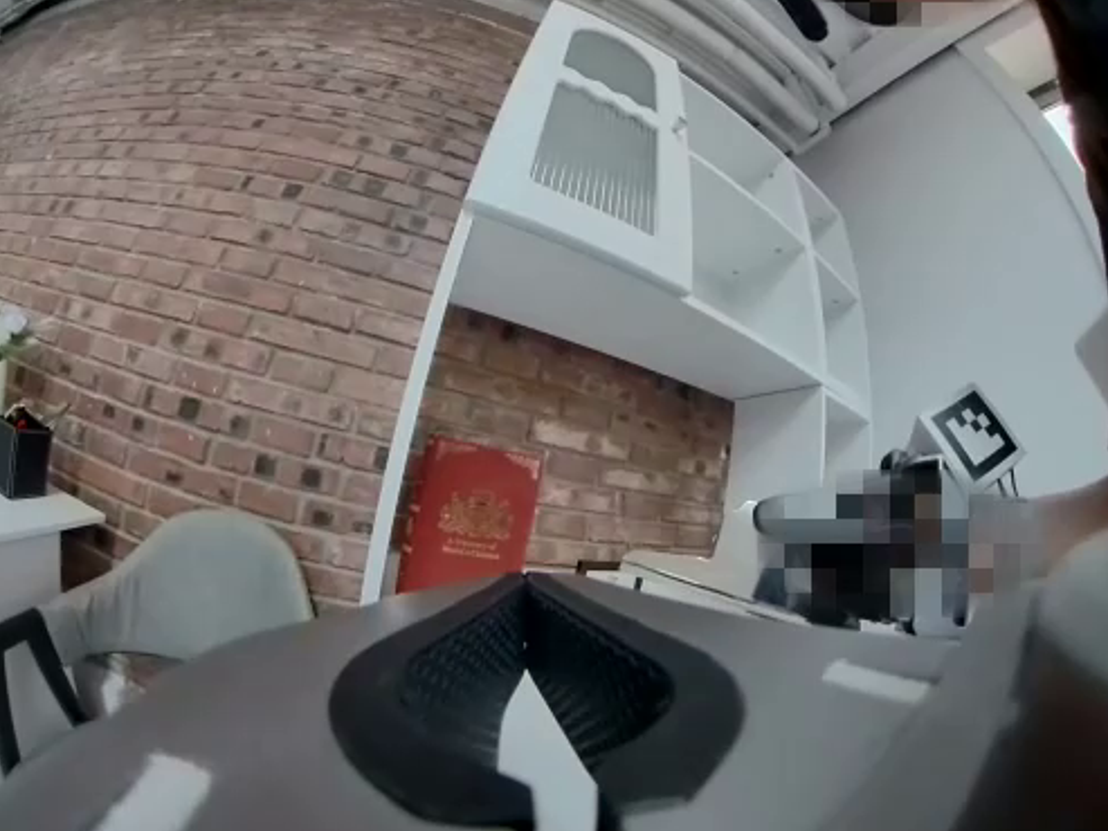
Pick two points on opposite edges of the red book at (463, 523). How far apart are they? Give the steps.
Actual span ≈ 17.8 cm
Opposite edges: (409, 512), (528, 536)
Span in the image = sqrt((528 - 409)^2 + (536 - 512)^2) = 121 px
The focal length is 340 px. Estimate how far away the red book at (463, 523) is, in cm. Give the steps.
Distance from the camera = focal length * actual span / span in the image = 340 * 17.8 / 121 = 50.0 cm
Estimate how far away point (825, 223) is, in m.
0.797
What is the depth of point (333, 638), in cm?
6.2
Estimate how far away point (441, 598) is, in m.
0.088
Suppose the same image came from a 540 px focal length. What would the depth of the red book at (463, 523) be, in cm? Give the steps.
Distance from the camera = focal length * actual span / span in the image = 540 * 17.8 / 121 = 79.4 cm
